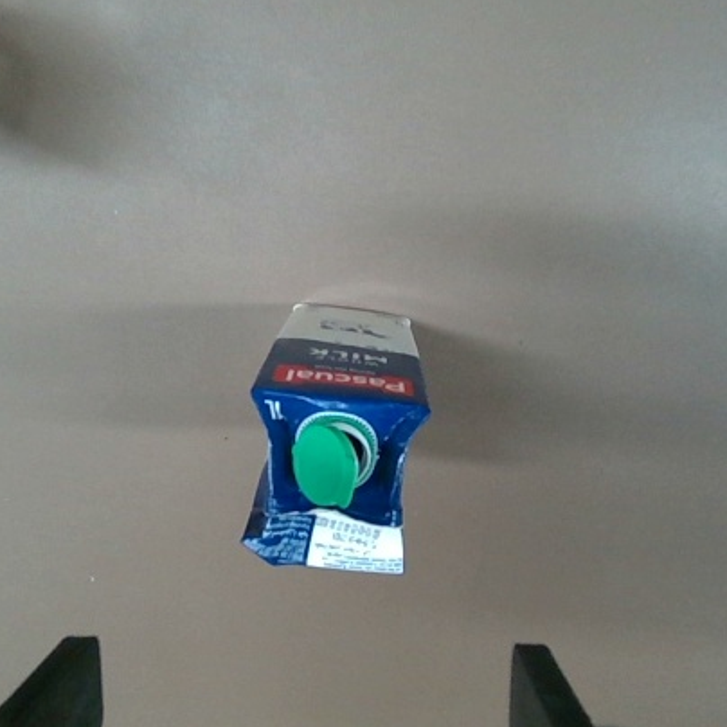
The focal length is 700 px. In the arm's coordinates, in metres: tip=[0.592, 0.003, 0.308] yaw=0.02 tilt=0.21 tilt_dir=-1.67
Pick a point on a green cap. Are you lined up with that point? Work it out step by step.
Green cap: at (328, 468)
Where the gripper would land: (329, 505)
Error right in the picture ≈ 0.000 m
Error up in the picture ≈ 0.014 m
Picture right, in the arm's axes = (cos(yaw), sin(yaw)) = (cos(0.02), sin(0.02)) = (1.000, 0.020)
Picture up, in the arm's axes = (-sin(yaw), cos(yaw)) = (-0.020, 1.000)
Move = error right * picture right + error up * picture up = 0.000 * (1.000, 0.020) + 0.014 * (-0.020, 1.000) = (0.000, 0.014) m
Goal = tip + move = (0.592, 0.003) + (0.000, 0.014) = (0.592, 0.017) m
Distance to move = sqrt(0.000^2 + 0.014^2) = 0.014 m
Lined up (within 0.02 m)? 0.014 < 0.02, so yes
